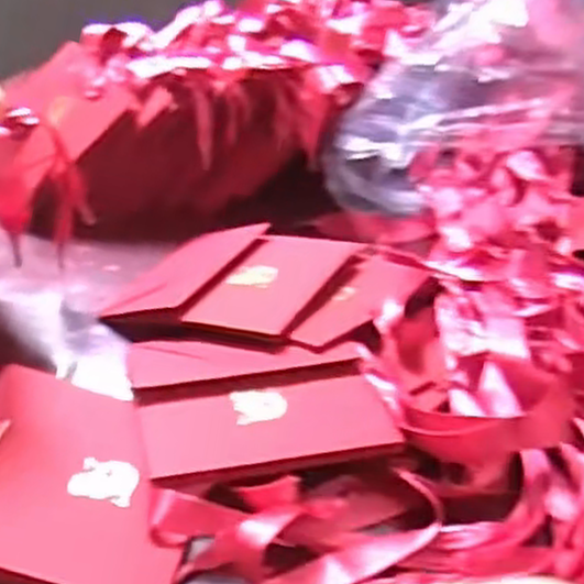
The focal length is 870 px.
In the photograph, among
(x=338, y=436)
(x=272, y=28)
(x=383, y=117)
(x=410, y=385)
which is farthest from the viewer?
(x=272, y=28)

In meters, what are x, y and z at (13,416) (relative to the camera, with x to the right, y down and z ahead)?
(-0.159, 0.071, 0.487)

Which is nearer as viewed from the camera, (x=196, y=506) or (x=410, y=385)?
(x=196, y=506)

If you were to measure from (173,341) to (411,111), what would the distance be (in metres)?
0.281

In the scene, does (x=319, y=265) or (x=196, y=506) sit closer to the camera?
(x=196, y=506)

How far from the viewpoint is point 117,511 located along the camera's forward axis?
0.446 meters

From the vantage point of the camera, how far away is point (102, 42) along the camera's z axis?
769mm

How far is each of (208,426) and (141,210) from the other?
11.57 inches

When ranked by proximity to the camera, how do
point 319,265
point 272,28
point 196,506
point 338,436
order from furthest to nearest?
1. point 272,28
2. point 319,265
3. point 338,436
4. point 196,506

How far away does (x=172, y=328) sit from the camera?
22.75 inches

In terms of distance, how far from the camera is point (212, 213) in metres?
0.749

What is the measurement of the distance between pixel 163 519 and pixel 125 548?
0.077ft

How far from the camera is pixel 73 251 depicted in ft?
2.186

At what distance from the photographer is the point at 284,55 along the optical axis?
767mm

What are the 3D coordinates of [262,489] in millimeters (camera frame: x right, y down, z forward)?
(-16, 106, 461)

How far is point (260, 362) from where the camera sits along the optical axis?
54.4 cm

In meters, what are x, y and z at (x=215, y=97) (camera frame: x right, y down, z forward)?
(-0.063, -0.159, 0.721)

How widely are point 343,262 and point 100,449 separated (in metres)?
0.235

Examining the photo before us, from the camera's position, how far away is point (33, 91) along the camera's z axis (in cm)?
76.2

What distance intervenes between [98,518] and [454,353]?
9.83 inches

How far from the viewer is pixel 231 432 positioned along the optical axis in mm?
491

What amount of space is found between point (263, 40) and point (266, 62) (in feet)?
0.174

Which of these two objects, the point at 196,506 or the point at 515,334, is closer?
the point at 196,506
